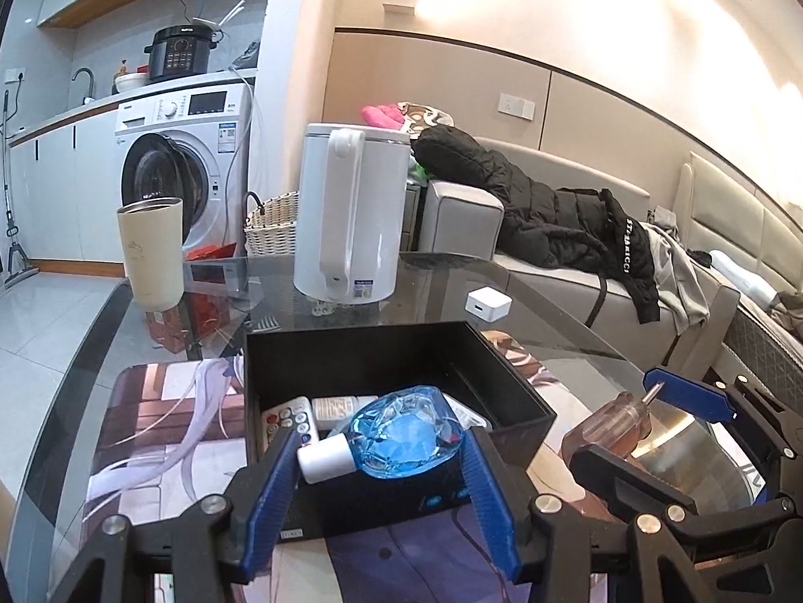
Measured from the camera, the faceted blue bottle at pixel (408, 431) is 4.7 in away.
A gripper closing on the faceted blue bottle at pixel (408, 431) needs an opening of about 1.1 in.
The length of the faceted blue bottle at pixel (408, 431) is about 2.2 in.
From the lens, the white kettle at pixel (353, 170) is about 12.7 in away.
